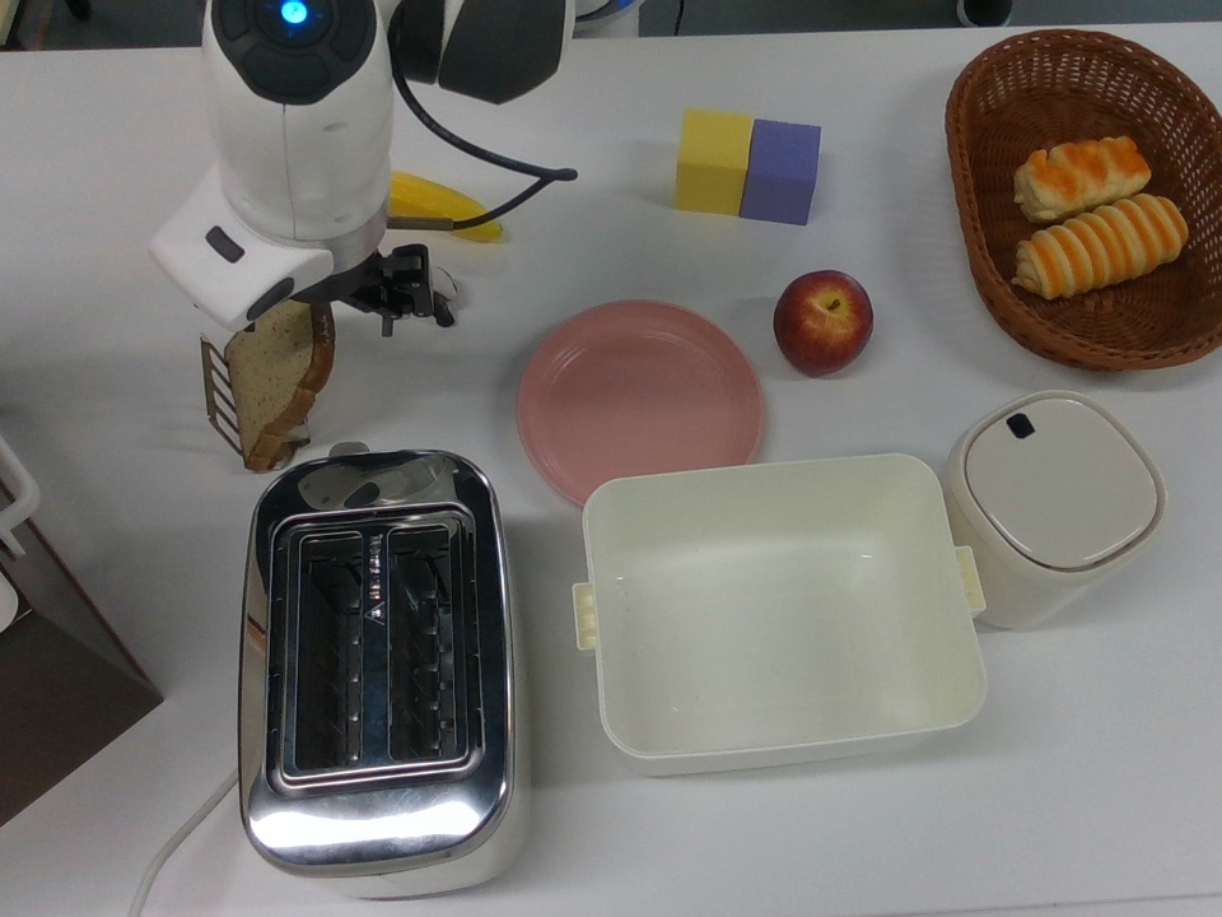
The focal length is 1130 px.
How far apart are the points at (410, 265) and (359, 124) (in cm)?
21.8
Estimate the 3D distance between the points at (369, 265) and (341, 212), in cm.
11.3
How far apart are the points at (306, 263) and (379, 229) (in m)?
0.052
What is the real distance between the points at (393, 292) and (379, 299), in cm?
2.1
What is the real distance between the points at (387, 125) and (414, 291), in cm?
20.8
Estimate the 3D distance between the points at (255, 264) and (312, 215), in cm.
4.8
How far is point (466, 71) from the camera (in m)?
0.584
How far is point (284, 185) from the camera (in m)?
0.542
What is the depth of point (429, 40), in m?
0.568
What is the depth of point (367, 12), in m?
0.496
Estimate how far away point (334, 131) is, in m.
0.510
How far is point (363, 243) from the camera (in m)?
0.628
